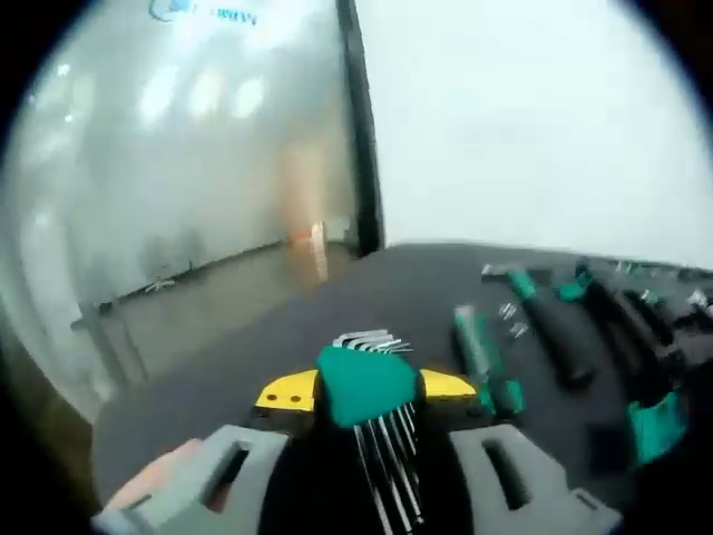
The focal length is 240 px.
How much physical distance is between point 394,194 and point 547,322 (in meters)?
0.482

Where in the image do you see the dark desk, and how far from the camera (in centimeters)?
(279, 334), 21.9 centimeters

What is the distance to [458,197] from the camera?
0.498 m

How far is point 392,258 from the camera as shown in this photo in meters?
0.447

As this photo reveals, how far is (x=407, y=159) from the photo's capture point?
527 millimetres

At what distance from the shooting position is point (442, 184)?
0.506 meters

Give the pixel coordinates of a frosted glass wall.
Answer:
(189, 145)

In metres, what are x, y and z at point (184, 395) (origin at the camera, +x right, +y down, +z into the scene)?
(-0.142, 0.103, 0.128)

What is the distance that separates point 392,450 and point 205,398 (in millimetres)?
144

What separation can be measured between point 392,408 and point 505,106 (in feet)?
1.923

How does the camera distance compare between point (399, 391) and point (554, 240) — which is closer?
point (399, 391)

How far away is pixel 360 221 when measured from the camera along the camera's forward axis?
0.605m

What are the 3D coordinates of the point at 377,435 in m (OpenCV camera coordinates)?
(0.007, 0.075, 0.086)

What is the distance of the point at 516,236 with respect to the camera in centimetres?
45.4

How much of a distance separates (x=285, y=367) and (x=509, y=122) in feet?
1.949

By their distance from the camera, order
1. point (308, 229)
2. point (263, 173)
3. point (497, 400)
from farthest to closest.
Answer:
point (308, 229), point (263, 173), point (497, 400)

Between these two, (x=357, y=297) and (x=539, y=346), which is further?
(x=357, y=297)

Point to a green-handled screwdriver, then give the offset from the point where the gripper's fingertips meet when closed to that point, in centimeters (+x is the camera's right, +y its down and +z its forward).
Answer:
[482, 359], offset (8.7, 1.4, 1.5)

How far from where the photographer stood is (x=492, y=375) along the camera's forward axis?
0.121 metres

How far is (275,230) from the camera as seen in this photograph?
41.3cm
